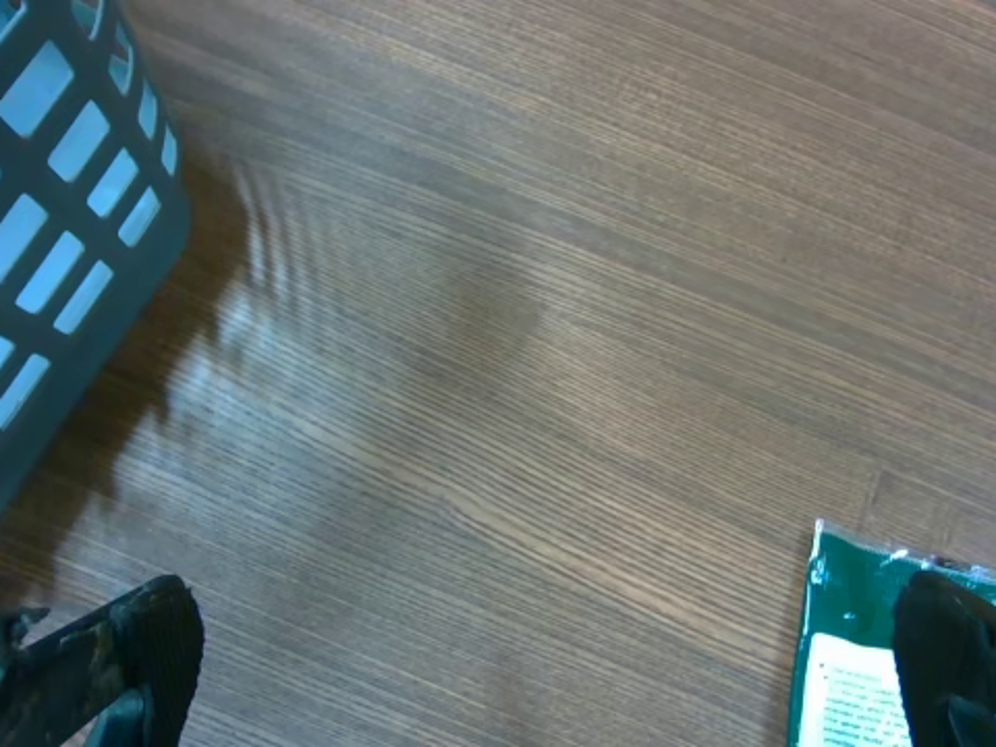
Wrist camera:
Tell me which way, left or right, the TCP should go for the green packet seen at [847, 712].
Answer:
Right, I think.
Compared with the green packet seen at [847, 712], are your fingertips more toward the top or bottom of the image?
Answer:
The fingertips are nearer the top of the image than the green packet seen at [847, 712].
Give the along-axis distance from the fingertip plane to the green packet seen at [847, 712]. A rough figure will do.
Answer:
Approx. 10 cm.
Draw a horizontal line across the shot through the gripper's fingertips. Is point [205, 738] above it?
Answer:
No.
